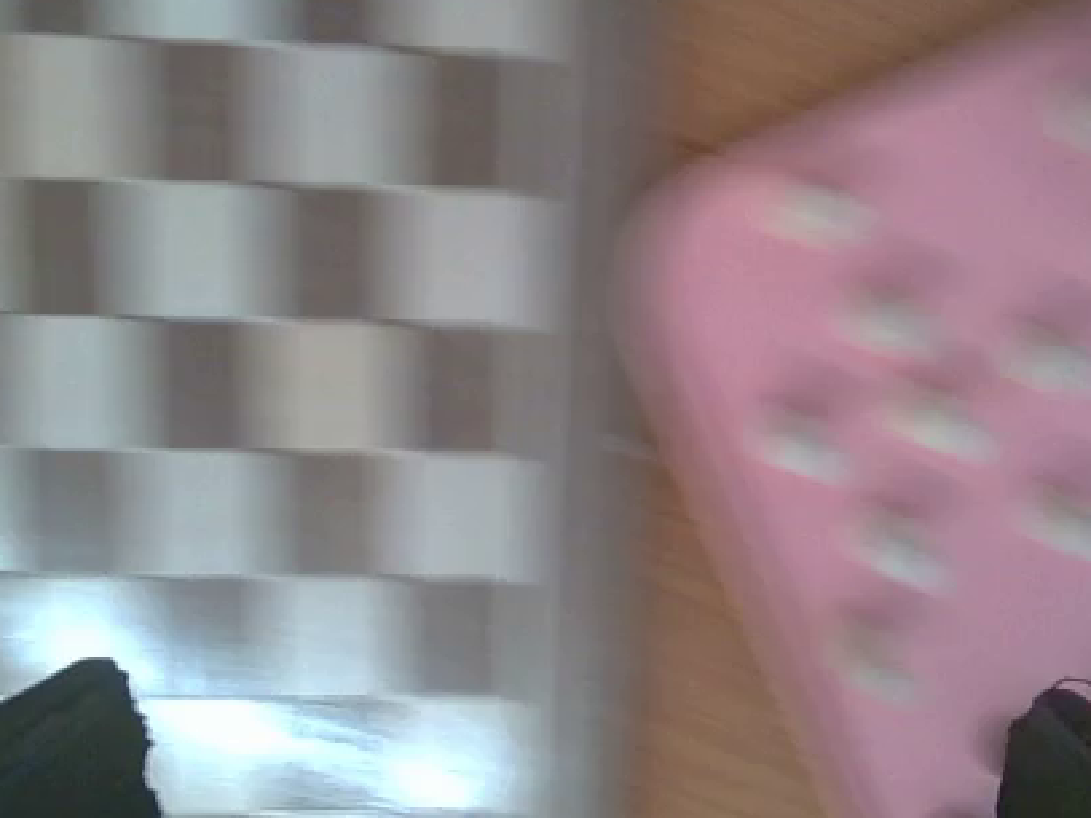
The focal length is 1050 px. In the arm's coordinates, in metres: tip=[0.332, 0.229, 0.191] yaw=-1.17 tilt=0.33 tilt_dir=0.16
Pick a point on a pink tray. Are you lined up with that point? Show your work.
Pink tray: at (1057, 315)
Going straight down, the gripper lands at: (534, 423)
Error right in the image ≈ 0.131 m
Error up in the image ≈ 0.026 m
Image right, in the arm's axes = (cos(yaw), sin(yaw)) = (cos(-1.17), sin(-1.17)) = (0.390, -0.921)
Image up, in the arm's axes = (-sin(yaw), cos(yaw)) = (0.921, 0.390)
Move = error right × image right + error up × image up = 0.131 × (0.390, -0.921) + 0.026 × (0.921, 0.390) = (0.075, -0.111) m
Goal = tip + move = (0.332, 0.229) + (0.075, -0.111) = (0.407, 0.118) m
Length of the move = √(0.075² + (-0.111)²) = 0.134 m
Lined up (within 0.02 m)? 0.134 ≥ 0.02, so no
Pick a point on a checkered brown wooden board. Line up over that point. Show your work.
Checkered brown wooden board: at (146, 231)
Going straight down, the gripper lands at: (534, 423)
Error right in the image ≈ -0.088 m
Error up in the image ≈ 0.045 m
Image right, in the arm's axes = (cos(yaw), sin(yaw)) = (cos(-1.17), sin(-1.17)) = (0.390, -0.921)
Image up, in the arm's axes = (-sin(yaw), cos(yaw)) = (0.921, 0.390)
Move = error right × image right + error up × image up = -0.088 × (0.390, -0.921) + 0.045 × (0.921, 0.390) = (0.007, 0.099) m
Goal = tip + move = (0.332, 0.229) + (0.007, 0.099) = (0.339, 0.328) m
Length of the move = √(0.007² + 0.099²) = 0.099 m
Lined up already (within 0.02 m)? 0.099 ≥ 0.02, so no
